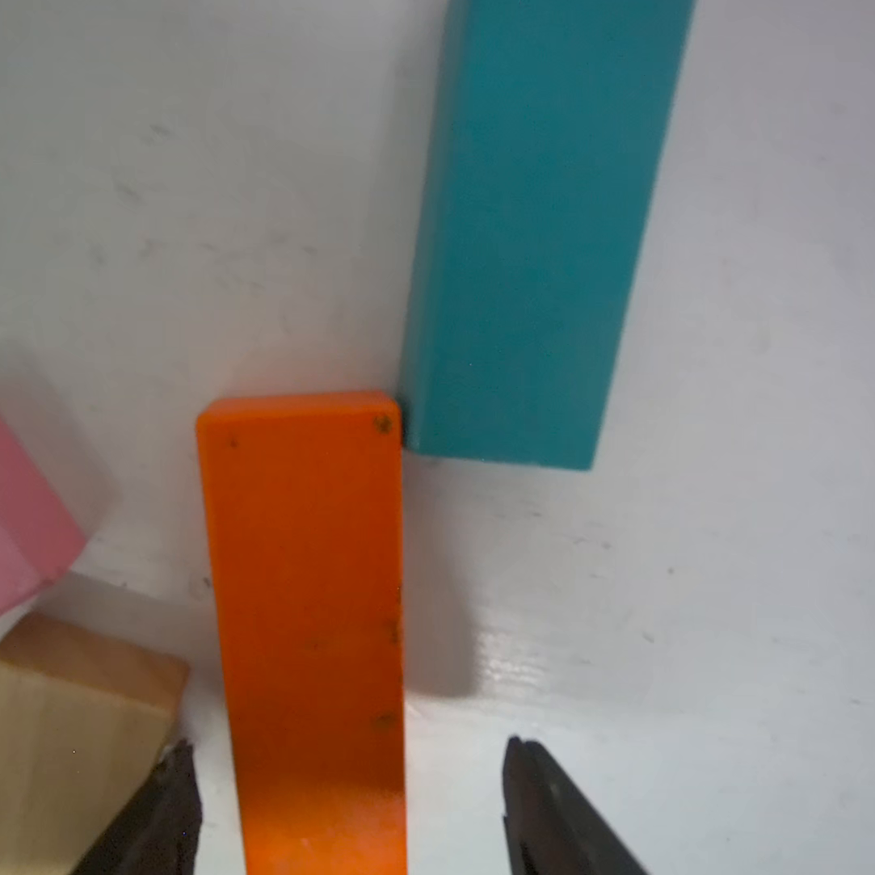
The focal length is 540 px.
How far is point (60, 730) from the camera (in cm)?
8.4
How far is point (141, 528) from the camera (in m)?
0.09
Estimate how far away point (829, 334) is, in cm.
9.1
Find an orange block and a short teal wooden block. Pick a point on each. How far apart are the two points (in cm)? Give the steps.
Orange block: pixel (301, 457), depth ≈ 7.6 cm
Short teal wooden block: pixel (560, 63), depth ≈ 7.0 cm
Gap in the image plane ≈ 5.8 cm
Depth gap = 7.6 − 7.0 = 0.6 cm
Distance = √(gap in the image plane² + depth gap²) = √(5.8² + 0.6²) = 5.8 cm
